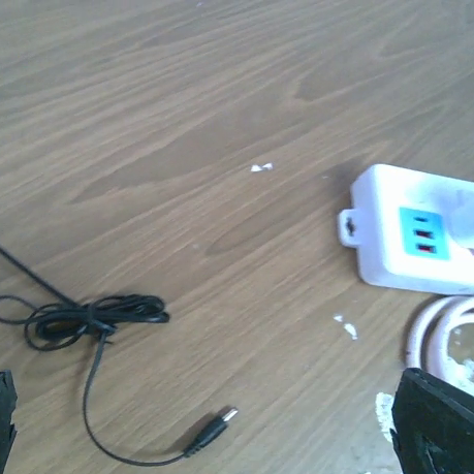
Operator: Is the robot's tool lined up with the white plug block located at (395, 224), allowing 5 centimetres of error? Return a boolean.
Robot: false
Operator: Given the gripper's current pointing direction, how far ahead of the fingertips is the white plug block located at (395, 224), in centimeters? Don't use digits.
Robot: seventeen centimetres
